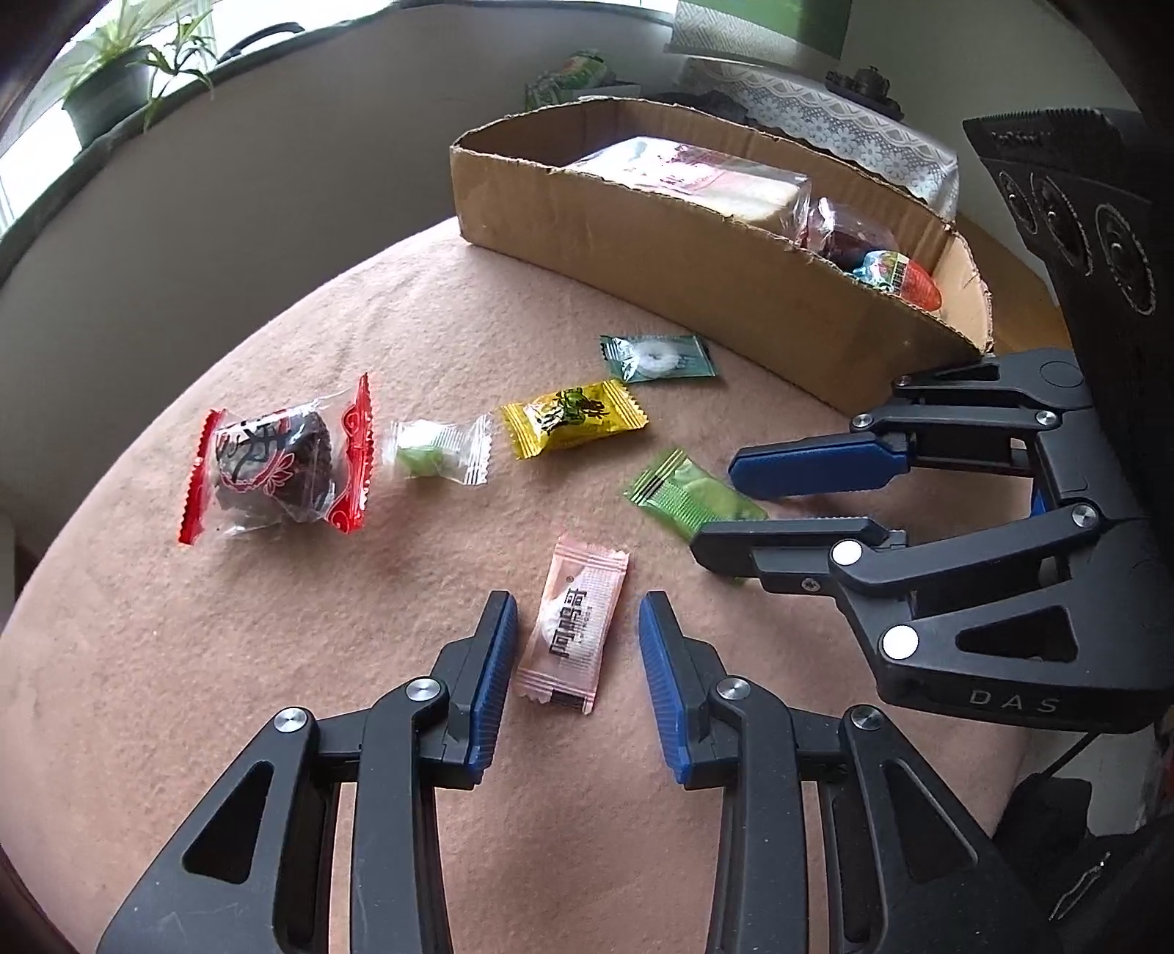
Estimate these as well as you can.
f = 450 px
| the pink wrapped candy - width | 2.0 centimetres. |
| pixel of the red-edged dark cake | 275,465 |
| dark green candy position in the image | 657,357 |
